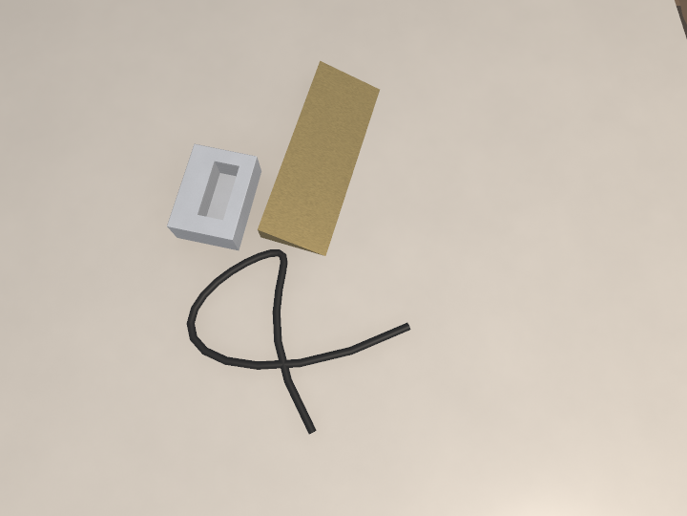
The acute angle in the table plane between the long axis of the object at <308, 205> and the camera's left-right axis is 73°.
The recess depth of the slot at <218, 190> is 1.9 cm.
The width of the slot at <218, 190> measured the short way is 1.9 cm.
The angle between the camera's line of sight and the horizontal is 73°.
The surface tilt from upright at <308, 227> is 72°.
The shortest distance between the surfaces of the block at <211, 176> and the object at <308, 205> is 1.3 cm.
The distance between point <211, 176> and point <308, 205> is 7.4 cm.
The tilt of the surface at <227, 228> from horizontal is 0°.
